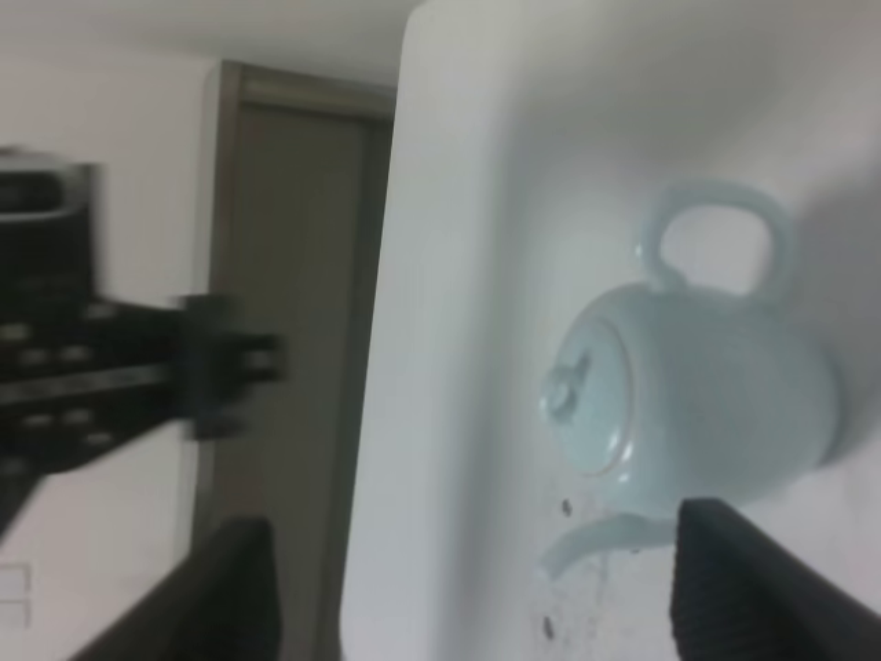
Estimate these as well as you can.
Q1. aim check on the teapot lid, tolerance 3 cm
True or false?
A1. False.

